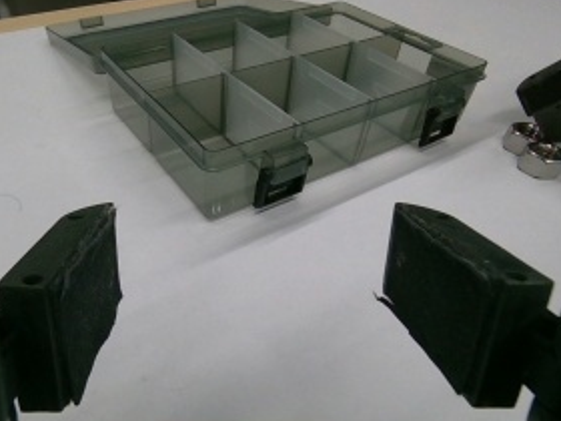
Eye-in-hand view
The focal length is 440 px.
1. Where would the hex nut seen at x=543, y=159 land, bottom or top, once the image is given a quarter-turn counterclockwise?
Top
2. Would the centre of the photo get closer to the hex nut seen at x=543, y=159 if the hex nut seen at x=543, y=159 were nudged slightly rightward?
No
